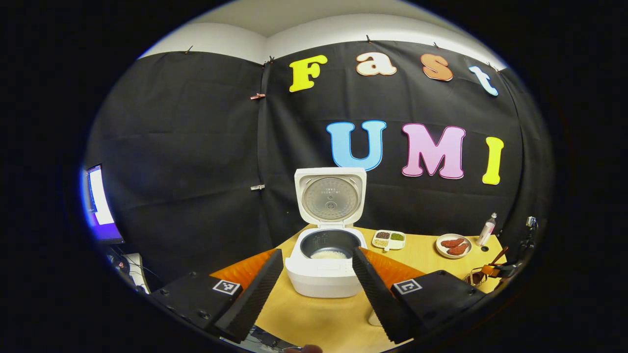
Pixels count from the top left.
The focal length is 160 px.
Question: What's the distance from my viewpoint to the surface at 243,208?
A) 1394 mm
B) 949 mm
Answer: B

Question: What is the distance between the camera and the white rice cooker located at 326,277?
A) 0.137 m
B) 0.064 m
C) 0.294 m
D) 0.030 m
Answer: C

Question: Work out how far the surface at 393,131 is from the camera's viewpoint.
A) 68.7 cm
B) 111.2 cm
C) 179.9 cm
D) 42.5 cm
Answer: A

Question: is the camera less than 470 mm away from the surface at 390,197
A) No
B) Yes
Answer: A

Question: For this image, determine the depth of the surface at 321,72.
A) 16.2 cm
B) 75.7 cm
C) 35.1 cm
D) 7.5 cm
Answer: B

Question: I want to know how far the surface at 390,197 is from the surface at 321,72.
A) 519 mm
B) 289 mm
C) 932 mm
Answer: C

